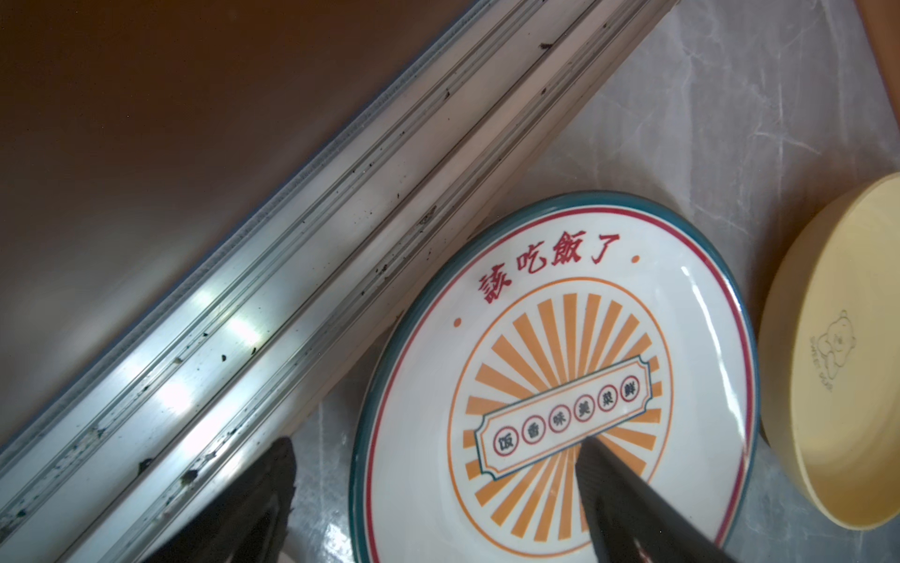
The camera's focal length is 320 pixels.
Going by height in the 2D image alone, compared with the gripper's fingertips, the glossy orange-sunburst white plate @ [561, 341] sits higher.
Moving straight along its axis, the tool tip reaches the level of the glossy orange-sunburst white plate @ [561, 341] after 5.4 cm.
